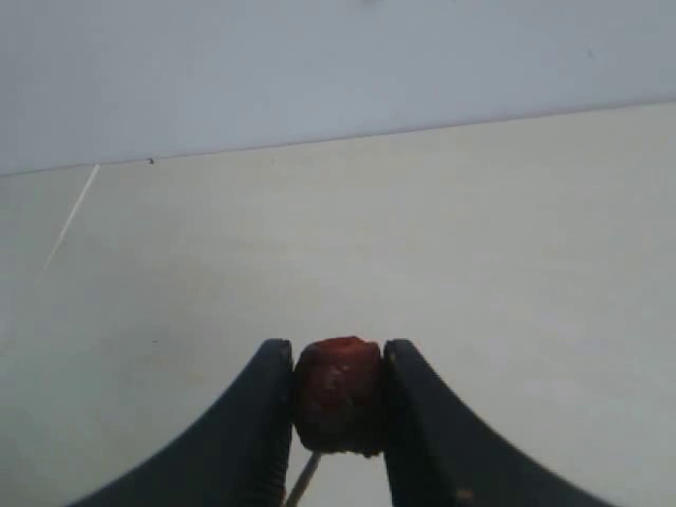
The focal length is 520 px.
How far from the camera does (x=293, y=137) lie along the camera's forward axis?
0.454 meters

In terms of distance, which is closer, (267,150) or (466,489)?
(466,489)

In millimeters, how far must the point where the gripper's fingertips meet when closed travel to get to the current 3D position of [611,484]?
175

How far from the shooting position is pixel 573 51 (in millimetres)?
274

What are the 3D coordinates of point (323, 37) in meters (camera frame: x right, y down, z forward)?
(-0.008, -0.121, 0.325)

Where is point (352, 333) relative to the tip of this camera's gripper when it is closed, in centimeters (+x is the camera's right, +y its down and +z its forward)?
(1.1, 3.3, 21.6)

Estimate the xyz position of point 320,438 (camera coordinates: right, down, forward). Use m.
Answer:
(-0.003, 0.039, 0.099)

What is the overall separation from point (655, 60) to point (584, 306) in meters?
0.128

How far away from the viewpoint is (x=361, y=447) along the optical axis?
0.334ft

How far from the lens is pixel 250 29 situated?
339mm

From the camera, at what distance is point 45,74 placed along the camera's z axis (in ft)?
1.608

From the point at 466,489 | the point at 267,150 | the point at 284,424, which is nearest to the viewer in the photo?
the point at 466,489

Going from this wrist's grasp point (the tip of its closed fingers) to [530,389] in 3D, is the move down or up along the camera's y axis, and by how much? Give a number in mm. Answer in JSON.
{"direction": "down", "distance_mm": 46}

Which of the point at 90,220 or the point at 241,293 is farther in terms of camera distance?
the point at 90,220

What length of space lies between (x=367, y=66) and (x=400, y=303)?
0.154 metres

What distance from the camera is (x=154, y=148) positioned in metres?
0.572

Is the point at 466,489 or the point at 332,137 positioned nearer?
the point at 466,489

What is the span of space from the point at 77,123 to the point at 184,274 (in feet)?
0.791

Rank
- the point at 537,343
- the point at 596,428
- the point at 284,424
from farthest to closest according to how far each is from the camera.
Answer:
the point at 537,343
the point at 596,428
the point at 284,424

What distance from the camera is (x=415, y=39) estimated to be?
11.92 inches

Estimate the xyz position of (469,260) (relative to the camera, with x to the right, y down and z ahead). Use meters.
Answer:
(0.079, 0.017, 0.311)

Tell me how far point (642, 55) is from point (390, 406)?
245mm

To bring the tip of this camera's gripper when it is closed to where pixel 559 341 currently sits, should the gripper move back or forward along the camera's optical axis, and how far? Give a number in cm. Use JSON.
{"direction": "forward", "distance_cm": 14.2}

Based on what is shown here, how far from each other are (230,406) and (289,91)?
334 millimetres

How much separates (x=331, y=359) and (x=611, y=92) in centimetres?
26.6

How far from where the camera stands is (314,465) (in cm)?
31.0

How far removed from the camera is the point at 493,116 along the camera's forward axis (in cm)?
34.4
